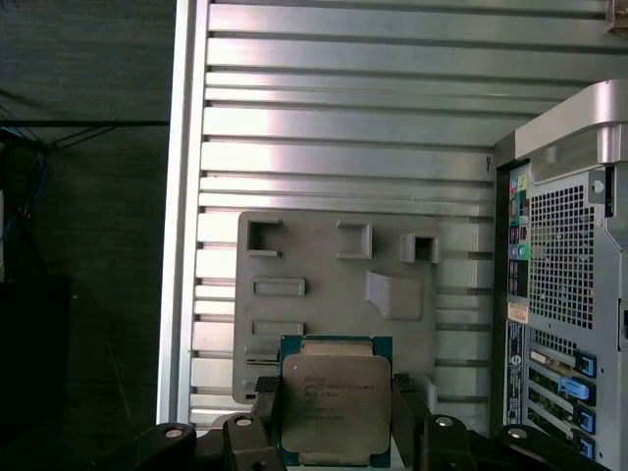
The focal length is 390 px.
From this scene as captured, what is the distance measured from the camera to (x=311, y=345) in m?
0.16

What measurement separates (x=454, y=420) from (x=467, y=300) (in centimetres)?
34.3

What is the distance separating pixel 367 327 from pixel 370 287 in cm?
4.5

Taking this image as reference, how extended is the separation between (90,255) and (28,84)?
0.63 m

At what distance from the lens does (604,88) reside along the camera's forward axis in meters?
0.27

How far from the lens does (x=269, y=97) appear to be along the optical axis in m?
0.44

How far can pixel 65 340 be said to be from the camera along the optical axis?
49.31 inches

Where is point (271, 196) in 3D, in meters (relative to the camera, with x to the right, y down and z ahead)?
(-0.045, -0.048, 0.433)

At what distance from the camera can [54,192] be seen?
128.6cm

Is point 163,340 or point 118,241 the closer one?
point 163,340

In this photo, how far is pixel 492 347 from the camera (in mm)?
414

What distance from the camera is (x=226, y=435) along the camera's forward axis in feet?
0.34

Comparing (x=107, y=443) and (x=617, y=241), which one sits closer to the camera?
(x=617, y=241)

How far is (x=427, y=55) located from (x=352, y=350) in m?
0.40

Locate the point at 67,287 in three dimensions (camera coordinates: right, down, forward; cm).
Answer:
(-79.9, 15.8, 125.9)

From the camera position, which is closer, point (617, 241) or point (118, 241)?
point (617, 241)

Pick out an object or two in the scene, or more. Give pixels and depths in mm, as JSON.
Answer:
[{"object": "cpu", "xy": [337, 405], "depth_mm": 151}, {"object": "grey fixture tray", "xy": [335, 276], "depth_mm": 423}]

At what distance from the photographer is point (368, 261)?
0.42 m
